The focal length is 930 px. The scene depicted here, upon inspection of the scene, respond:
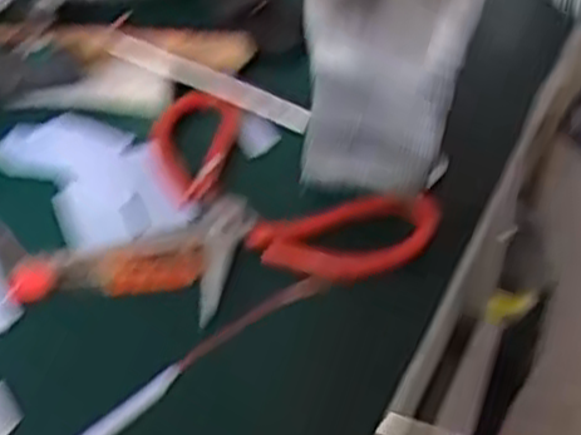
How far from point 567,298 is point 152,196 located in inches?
32.79

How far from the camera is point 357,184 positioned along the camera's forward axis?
44.2 cm

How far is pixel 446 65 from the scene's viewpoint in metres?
0.41

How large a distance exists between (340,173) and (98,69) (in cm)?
15.7

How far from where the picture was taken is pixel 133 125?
1.678 ft

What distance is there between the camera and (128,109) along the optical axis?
1.683 ft

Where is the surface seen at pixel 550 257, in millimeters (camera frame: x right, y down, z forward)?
(304, 47, 1098)

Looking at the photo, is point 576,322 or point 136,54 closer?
point 136,54

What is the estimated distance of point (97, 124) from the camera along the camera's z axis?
509mm

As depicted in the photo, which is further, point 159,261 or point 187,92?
point 187,92

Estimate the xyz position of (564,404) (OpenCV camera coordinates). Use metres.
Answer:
(0.390, 0.267, 1.338)

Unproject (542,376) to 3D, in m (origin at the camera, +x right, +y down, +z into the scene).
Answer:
(0.351, 0.222, 1.303)

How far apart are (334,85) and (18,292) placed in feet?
0.57

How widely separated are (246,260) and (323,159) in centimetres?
6.1

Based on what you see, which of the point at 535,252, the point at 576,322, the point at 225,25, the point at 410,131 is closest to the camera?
the point at 410,131

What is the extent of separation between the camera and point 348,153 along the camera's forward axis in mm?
441

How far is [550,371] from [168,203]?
3.135 ft

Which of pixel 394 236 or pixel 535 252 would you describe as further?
pixel 535 252

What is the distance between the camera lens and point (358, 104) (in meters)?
0.43

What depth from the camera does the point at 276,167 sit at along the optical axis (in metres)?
0.51

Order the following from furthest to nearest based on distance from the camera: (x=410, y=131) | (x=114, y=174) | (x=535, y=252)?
(x=535, y=252) > (x=114, y=174) > (x=410, y=131)

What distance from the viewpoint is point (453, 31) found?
0.40 metres

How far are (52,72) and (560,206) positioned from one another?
26.54 inches
